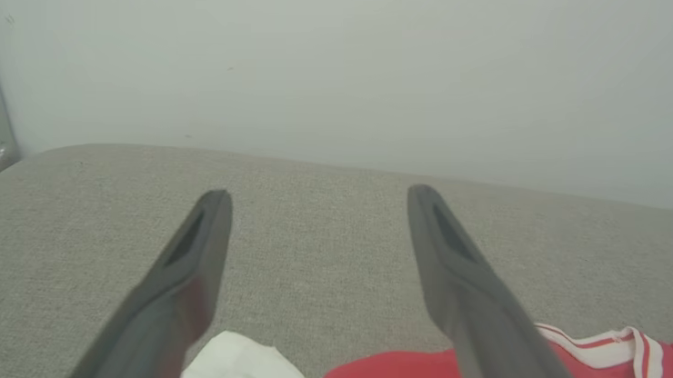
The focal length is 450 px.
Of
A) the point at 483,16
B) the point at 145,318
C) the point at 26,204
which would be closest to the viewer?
the point at 145,318

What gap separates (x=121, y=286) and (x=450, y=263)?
0.913 feet

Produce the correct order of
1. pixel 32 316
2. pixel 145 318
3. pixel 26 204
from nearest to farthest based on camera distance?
pixel 145 318, pixel 32 316, pixel 26 204

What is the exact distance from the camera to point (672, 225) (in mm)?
437

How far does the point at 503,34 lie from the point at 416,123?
0.16 metres

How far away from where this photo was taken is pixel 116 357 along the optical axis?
6.6 cm

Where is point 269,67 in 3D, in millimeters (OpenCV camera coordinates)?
(-90, -162, 594)

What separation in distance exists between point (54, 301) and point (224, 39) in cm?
39.7

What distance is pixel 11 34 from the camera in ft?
1.96

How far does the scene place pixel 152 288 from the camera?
78 mm

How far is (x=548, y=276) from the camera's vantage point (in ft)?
1.12

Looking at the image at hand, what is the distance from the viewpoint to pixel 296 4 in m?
0.55

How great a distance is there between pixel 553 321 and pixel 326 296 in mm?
154

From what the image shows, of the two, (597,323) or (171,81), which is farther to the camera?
(171,81)

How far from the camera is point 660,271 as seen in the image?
1.192 feet

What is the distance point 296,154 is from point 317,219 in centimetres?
28.5

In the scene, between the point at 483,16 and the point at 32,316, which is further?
the point at 483,16

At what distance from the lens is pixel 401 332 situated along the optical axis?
0.935 feet

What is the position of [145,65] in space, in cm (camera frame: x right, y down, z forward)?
(-26.2, -16.9, 60.7)

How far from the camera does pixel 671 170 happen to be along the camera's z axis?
630 mm

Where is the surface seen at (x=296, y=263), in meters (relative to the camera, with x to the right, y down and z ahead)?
(-0.030, 0.055, 0.331)

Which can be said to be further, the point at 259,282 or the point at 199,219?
the point at 259,282

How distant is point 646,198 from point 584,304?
1.451 feet
